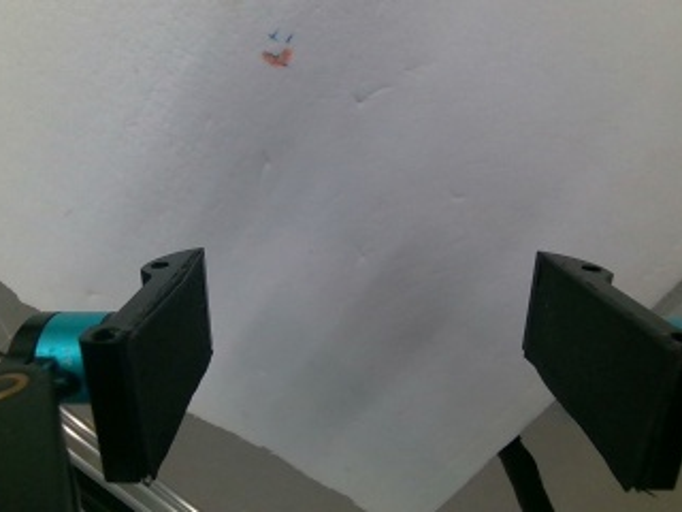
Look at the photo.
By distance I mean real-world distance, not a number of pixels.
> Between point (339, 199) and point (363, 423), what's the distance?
8.2 cm
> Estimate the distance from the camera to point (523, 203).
14.6 cm
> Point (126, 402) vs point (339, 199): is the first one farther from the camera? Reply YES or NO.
NO
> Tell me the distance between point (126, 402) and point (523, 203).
12.4 cm
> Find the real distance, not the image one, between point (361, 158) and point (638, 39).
8.4 cm
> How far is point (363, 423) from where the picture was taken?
17.0 cm
